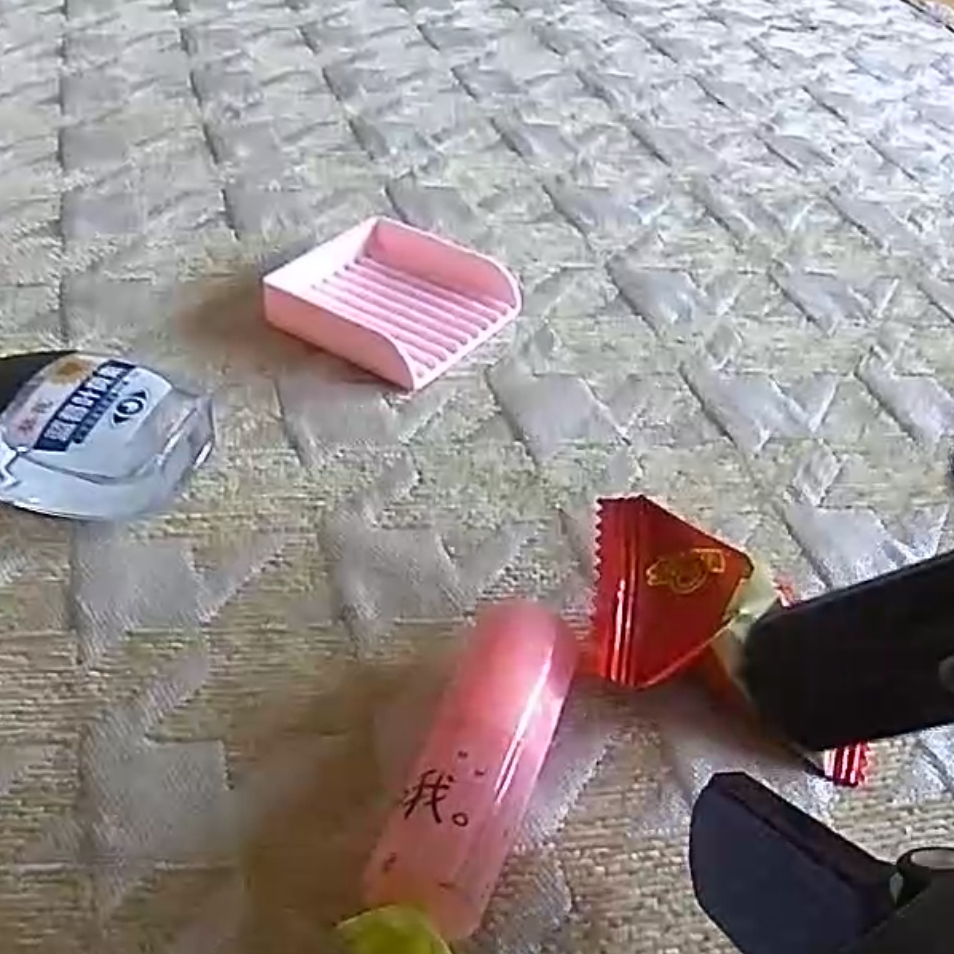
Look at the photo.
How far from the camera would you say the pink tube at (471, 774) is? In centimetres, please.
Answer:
15.3
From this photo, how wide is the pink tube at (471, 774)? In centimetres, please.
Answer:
1.7
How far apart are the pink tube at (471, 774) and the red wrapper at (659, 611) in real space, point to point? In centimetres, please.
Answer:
3.9
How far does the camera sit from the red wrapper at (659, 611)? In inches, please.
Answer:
6.7
